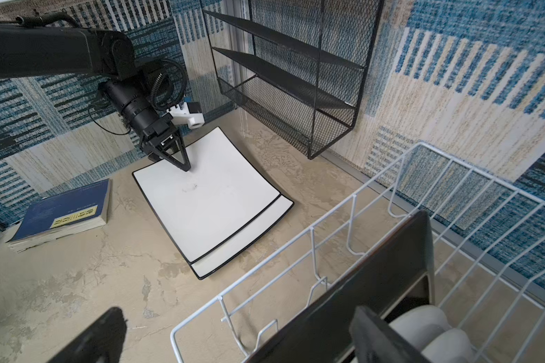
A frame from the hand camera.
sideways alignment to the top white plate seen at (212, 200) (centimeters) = left: 4.9
